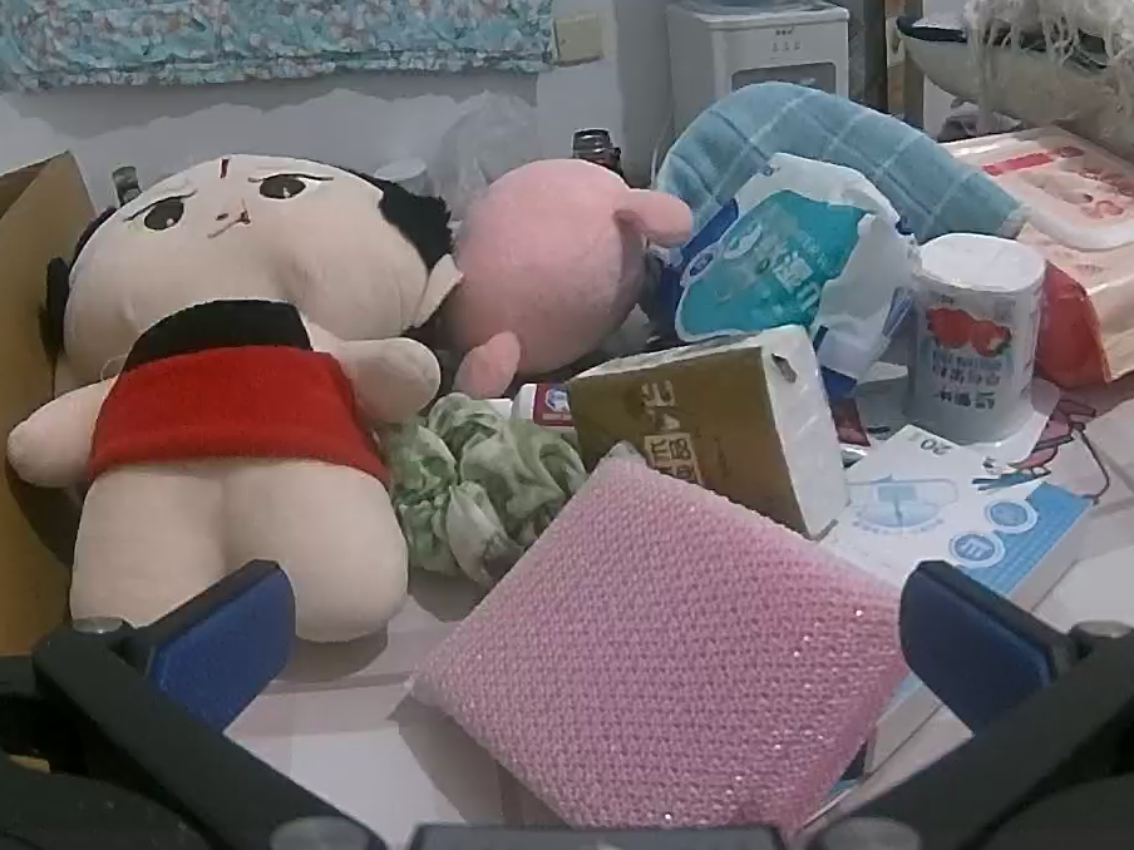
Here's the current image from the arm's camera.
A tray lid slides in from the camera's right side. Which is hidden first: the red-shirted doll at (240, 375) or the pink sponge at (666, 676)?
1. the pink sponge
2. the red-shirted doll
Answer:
1
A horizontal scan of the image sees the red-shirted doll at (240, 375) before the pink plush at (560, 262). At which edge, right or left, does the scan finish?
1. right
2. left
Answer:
1
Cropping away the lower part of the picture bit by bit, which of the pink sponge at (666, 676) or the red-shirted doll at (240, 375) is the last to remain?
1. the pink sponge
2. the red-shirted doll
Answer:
2
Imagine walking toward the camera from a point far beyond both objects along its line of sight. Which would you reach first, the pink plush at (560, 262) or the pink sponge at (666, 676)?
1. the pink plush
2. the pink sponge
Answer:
1
